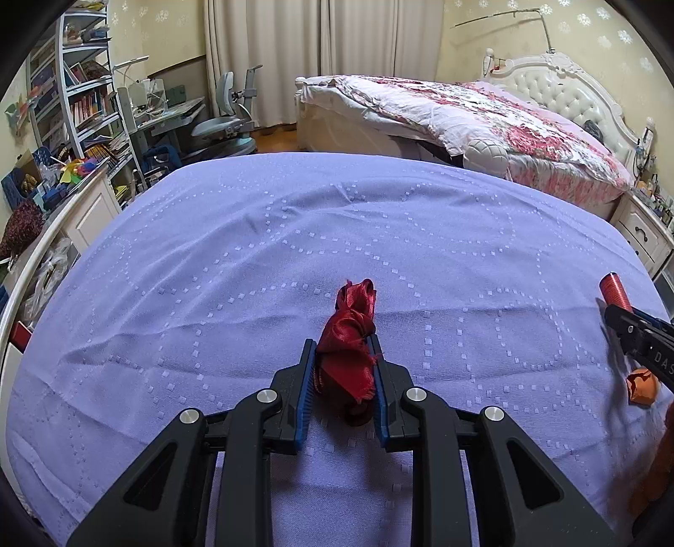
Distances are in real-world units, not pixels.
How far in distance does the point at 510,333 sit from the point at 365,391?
0.355ft

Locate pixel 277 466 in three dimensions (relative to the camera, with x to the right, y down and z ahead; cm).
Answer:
(-2.8, 8.1, 9.0)

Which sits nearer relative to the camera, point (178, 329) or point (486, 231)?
point (178, 329)

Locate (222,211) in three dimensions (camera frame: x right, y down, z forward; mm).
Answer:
(-109, -66, 216)

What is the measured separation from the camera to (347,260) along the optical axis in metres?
0.175

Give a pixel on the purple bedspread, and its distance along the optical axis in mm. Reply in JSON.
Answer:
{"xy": [337, 236], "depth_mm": 191}

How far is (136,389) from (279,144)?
2.478 metres

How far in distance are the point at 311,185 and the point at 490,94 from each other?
233.3cm

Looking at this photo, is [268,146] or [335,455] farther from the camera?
[268,146]

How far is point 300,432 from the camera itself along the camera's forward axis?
0.067 meters

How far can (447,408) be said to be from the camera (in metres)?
0.068

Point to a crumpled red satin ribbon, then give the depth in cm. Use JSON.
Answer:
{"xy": [354, 303], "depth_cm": 12.4}

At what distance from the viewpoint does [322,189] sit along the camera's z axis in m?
0.224

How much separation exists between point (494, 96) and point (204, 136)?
7.765 ft

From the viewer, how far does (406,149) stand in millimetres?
618

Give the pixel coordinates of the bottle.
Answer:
[613, 288]

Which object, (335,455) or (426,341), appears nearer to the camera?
(335,455)

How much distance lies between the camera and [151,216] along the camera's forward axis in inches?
8.88

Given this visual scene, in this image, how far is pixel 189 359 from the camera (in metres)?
0.123

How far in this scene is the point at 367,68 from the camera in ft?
6.608
